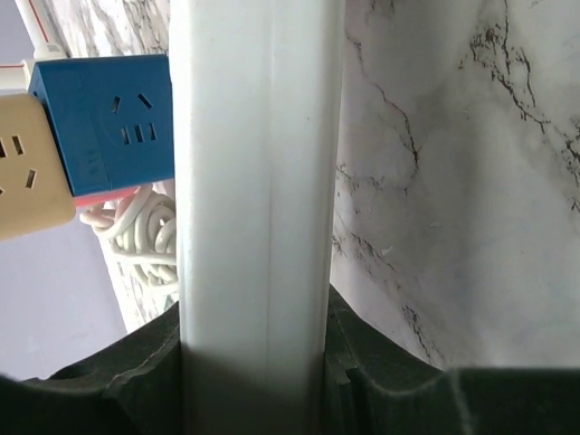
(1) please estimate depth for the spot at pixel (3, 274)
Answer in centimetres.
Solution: 55.4 centimeters
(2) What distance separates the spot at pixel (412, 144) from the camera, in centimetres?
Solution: 14.7 centimeters
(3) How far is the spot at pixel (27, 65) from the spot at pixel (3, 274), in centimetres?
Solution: 27.0 centimeters
